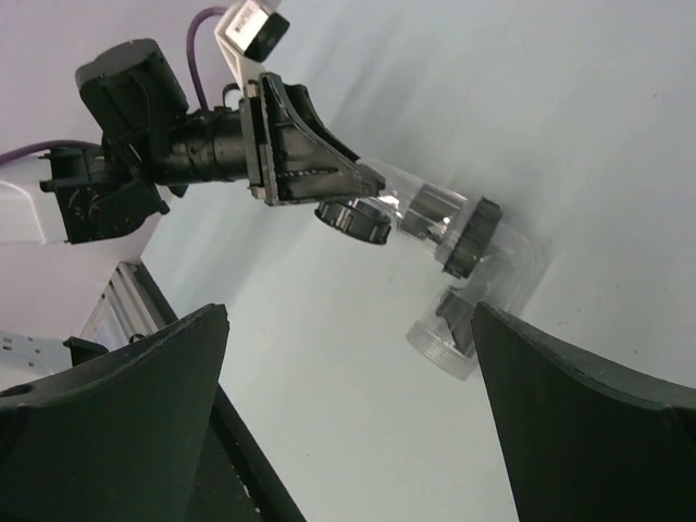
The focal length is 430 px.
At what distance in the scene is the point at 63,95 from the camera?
0.599m

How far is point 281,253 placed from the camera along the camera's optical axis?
1.705 feet

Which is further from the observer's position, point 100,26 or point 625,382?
point 100,26

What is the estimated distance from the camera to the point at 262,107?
308mm

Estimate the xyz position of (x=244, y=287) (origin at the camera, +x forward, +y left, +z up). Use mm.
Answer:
(545, 133, -42)

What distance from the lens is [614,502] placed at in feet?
0.238

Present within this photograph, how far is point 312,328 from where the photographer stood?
18.05 inches

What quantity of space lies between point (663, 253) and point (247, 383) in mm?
420

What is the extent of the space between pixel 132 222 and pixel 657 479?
1.240 ft

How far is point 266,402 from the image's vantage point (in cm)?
46.8

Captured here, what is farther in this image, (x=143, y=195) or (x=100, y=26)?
(x=100, y=26)

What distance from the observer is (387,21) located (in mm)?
520

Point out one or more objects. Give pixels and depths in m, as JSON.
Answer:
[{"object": "small white tag", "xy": [248, 24], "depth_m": 0.320}]

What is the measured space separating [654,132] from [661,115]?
1.4 cm

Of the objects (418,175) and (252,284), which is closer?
(418,175)

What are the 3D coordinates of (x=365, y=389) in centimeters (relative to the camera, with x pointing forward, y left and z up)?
(40.6, -1.6, -12.8)

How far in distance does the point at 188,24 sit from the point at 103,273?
439 millimetres

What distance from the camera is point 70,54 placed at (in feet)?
1.913
